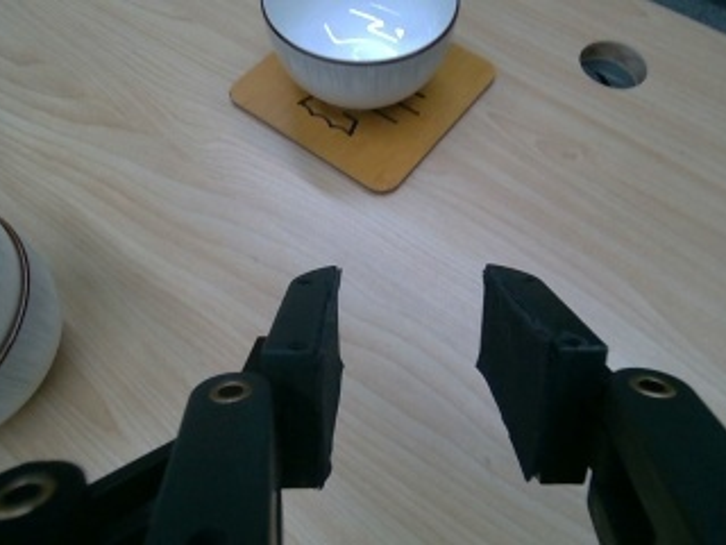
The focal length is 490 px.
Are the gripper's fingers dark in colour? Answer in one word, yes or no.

Yes

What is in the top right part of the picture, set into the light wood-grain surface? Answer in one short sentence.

It is a round hole in the surface.

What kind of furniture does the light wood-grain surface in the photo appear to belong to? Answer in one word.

Table

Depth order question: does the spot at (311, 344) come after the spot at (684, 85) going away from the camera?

no

